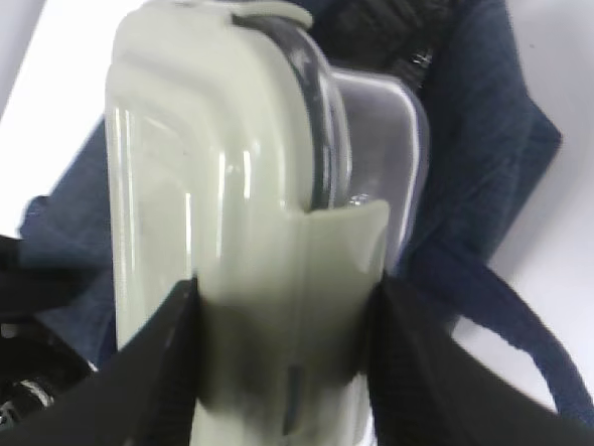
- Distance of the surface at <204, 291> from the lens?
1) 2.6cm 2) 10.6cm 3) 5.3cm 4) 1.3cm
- 2) 10.6cm
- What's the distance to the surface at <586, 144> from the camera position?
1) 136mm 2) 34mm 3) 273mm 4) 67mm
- 3) 273mm
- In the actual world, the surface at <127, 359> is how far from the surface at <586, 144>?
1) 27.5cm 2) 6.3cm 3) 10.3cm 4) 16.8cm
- 1) 27.5cm
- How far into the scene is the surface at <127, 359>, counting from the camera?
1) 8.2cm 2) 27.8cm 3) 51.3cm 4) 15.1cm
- 1) 8.2cm
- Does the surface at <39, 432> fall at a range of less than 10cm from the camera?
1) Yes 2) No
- 1) Yes
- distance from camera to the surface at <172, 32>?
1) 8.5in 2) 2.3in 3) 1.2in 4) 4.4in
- 4) 4.4in
